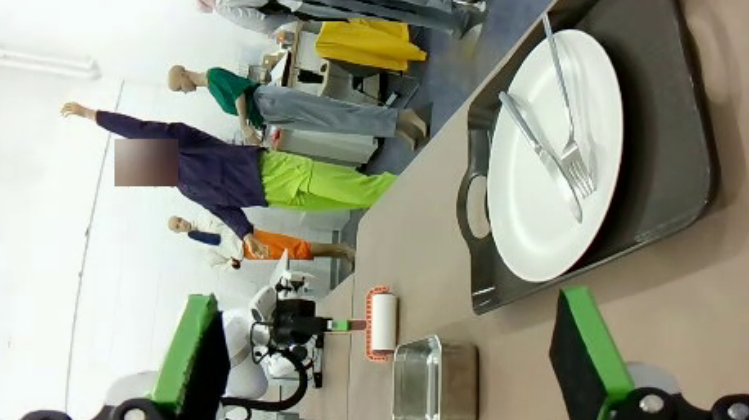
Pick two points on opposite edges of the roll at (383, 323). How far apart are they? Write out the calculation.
Physical span ≈ 10.4 cm
Opposite edges: (383, 293), (383, 350)
Span in the image = 350 − 293 = 57 px
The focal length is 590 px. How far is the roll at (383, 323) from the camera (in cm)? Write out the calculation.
Depth = focal length × physical span / span in the image = 590 × 10.4 / 57 = 107.6 cm
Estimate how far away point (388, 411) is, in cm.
99.3
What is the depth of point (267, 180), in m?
3.082
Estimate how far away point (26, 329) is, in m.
3.947
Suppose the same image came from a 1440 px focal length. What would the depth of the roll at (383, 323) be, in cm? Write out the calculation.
Depth = focal length × physical span / span in the image = 1440 × 10.4 / 57 = 262.7 cm
